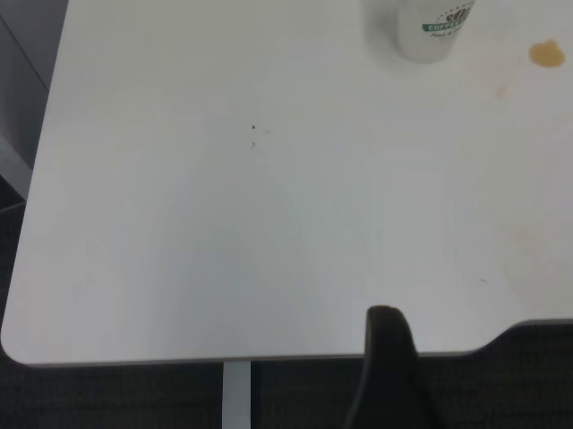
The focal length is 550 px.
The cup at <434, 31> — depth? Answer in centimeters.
It's 56.4 cm away.
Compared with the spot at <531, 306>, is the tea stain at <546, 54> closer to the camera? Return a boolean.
false
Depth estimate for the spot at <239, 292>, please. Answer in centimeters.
Depth: 48.9 cm.
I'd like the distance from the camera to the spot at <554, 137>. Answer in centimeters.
55.6 cm from the camera.
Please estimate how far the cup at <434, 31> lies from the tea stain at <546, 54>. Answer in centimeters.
About 13.9 cm.
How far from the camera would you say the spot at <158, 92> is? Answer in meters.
The spot at <158, 92> sits about 0.594 m away.
